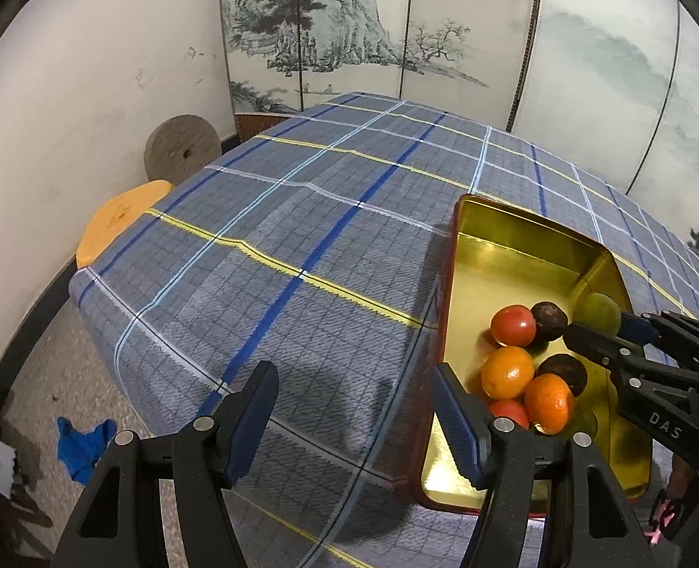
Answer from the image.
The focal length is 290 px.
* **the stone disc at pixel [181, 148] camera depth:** 117.9 centimeters
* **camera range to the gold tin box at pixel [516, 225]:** 23.4 centimeters
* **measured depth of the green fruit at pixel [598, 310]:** 13.5 centimeters
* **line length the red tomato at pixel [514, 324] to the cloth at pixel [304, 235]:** 19.0 centimeters
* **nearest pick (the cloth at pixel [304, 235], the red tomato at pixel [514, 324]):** The red tomato
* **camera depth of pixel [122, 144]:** 93.8 centimeters
